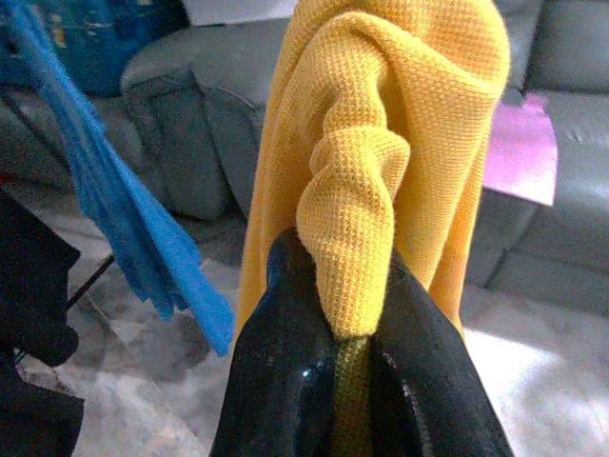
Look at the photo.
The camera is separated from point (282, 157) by eight centimetres.
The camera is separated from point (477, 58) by seven centimetres.
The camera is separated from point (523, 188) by seventy-two centimetres.
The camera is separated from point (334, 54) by seven centimetres.
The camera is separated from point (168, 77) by eighty-seven centimetres.
